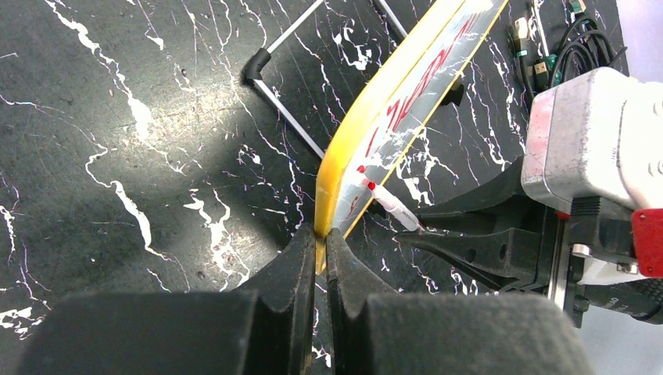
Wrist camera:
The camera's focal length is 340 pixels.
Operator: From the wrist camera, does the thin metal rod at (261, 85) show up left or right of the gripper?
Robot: Left for the thin metal rod at (261, 85).
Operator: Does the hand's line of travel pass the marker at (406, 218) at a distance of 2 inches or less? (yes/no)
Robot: No
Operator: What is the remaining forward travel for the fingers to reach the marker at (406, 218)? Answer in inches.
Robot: I'd say 2.1 inches.
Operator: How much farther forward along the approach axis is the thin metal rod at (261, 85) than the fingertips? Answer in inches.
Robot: Around 5.8 inches to go.
